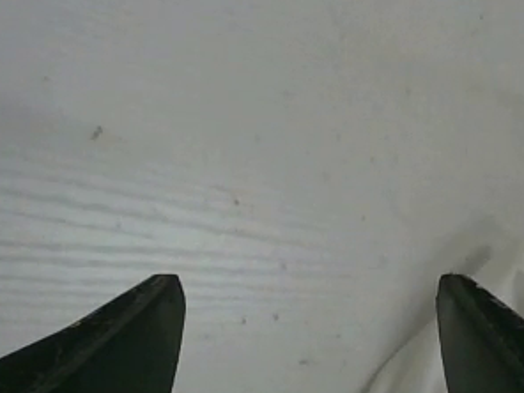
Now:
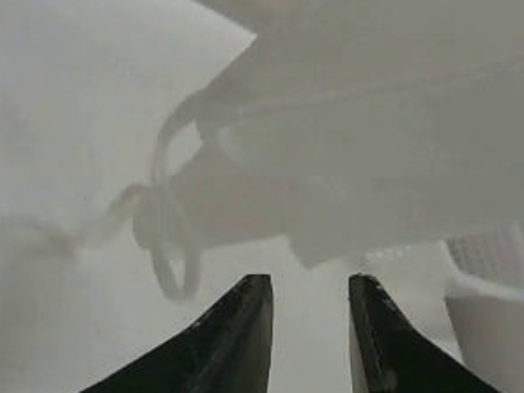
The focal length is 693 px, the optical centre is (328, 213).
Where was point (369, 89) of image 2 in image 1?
out of view
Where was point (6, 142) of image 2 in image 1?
out of view
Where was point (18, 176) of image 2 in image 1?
out of view
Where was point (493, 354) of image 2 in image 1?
out of view
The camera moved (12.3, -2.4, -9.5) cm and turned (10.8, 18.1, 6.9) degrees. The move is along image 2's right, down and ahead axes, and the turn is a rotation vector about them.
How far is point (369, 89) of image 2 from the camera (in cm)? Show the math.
In image 1: out of view, so can't triangulate
Depth by eye ≈ 15.0 cm
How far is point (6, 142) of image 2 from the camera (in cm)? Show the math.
In image 1: out of view, so can't triangulate
Depth by eye ≈ 44.6 cm
